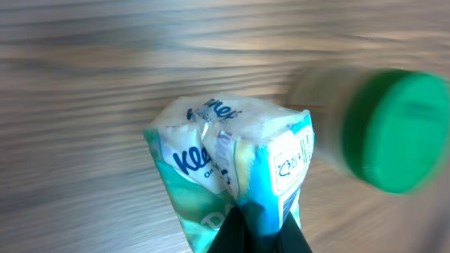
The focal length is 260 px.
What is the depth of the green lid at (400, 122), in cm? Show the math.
True span ≈ 6.1 cm
Edges: (387, 191), (411, 72)
Apparent span = sqrt((411 - 387)^2 + (191 - 72)^2) = 121 px
Distance = focal length * true span / apparent span = 260 * 6.1 / 121 = 13.1 cm
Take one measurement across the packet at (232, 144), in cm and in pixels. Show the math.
True span ≈ 4.7 cm
Edges: (219, 94), (256, 239)
Apparent span = sqrt((256 - 219)^2 + (239 - 94)^2) = 150 px
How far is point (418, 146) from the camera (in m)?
0.14
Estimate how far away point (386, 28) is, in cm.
22.1
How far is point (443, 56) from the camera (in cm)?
26.6
